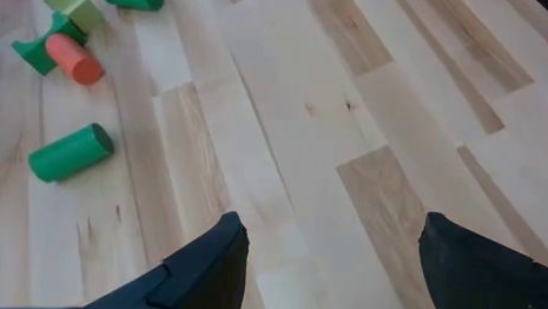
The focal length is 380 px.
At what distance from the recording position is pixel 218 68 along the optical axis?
377mm

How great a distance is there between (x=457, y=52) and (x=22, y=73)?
44.9 centimetres

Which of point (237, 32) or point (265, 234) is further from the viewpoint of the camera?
point (237, 32)

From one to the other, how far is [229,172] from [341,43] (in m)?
0.161

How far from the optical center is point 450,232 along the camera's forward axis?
0.088 m

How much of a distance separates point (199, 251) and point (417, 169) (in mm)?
240

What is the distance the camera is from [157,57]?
1.322 feet

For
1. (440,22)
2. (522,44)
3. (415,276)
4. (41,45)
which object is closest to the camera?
(415,276)

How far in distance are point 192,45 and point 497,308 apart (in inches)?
14.99

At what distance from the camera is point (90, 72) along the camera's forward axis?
394mm

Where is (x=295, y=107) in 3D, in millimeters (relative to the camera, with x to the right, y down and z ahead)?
(19, -40, 336)

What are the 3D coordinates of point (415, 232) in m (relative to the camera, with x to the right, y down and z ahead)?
(0.100, 0.056, 0.263)

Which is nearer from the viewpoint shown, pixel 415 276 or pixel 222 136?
pixel 415 276

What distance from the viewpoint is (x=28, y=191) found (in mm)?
357

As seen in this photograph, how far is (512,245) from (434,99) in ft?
0.419

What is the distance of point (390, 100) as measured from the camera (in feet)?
1.041

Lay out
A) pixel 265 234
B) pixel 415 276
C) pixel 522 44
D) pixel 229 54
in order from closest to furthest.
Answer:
pixel 415 276, pixel 265 234, pixel 522 44, pixel 229 54

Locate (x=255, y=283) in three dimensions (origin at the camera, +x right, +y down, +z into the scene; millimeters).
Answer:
(-13, 93, 273)

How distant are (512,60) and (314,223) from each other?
0.706 feet

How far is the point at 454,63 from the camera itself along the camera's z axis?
32.0 cm

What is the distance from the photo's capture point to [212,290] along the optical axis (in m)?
0.075

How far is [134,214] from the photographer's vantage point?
322 millimetres

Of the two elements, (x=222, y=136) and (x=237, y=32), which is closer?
(x=222, y=136)
